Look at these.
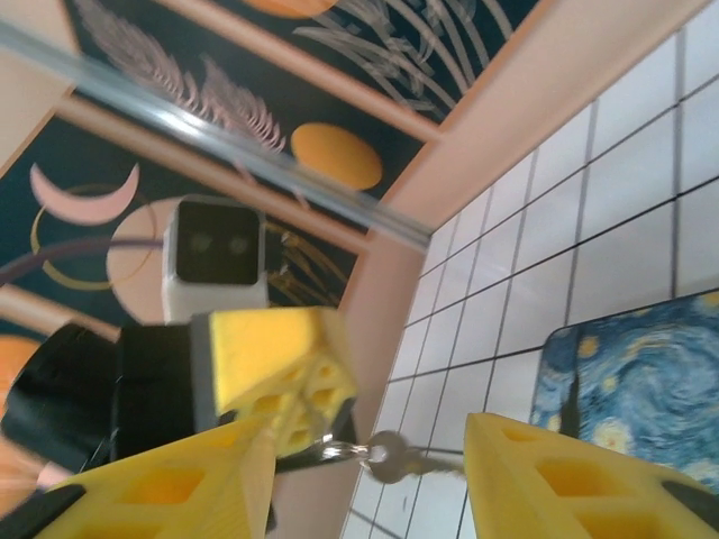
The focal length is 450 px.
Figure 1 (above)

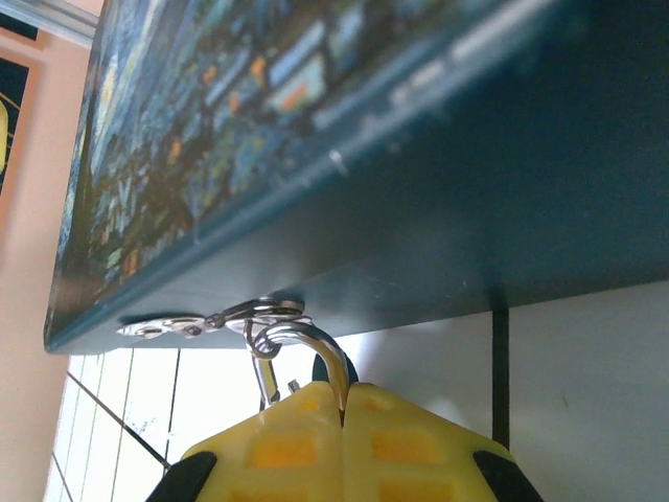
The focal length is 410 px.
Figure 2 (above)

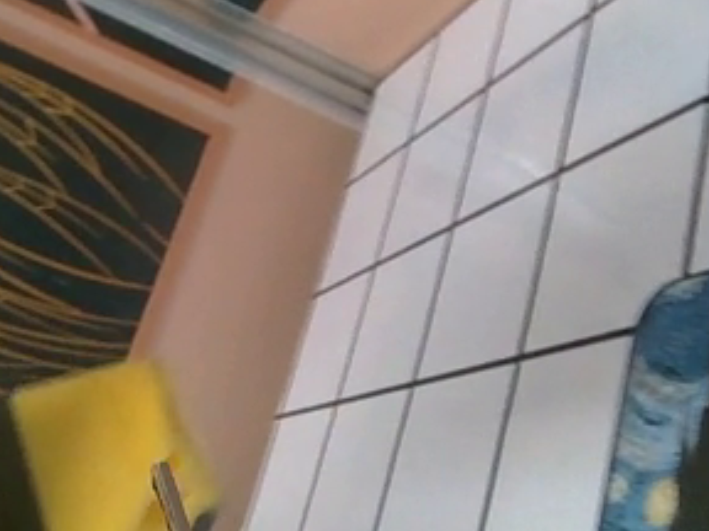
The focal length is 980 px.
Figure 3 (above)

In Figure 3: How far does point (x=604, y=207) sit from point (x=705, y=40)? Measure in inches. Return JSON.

{"answer_in": 3.2}

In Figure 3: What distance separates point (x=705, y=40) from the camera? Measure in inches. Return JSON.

{"answer_in": 17.2}

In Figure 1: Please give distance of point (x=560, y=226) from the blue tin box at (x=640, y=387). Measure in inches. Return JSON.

{"answer_in": 11.4}

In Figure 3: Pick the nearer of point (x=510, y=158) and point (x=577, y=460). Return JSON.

{"answer": "point (x=577, y=460)"}

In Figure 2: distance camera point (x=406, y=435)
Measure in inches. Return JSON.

{"answer_in": 2.8}

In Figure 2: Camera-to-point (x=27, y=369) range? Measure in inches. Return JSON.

{"answer_in": 22.1}

